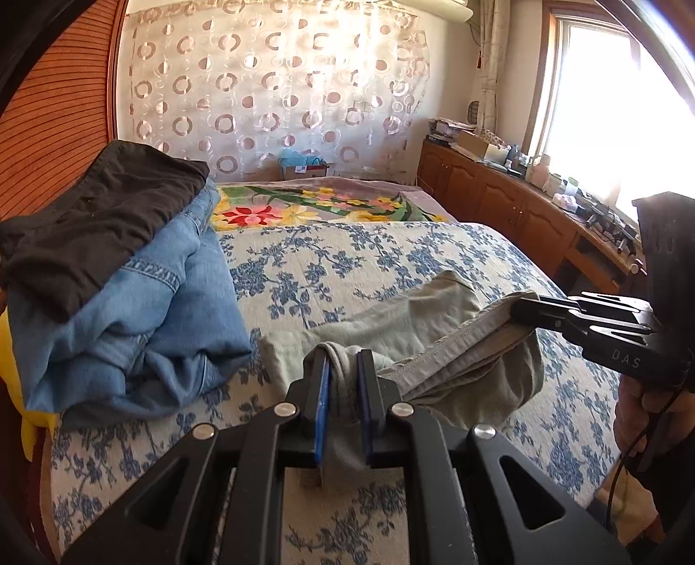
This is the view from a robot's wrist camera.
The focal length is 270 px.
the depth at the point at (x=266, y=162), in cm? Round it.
Roughly 176 centimetres

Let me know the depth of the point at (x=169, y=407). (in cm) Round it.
Roughly 13 centimetres

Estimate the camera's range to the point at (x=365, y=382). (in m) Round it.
Roughly 0.10 metres

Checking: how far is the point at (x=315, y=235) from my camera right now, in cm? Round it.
Roughly 36 centimetres

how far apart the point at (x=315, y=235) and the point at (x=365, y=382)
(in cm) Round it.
Roughly 29 centimetres

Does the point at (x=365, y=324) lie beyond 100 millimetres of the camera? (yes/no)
Yes

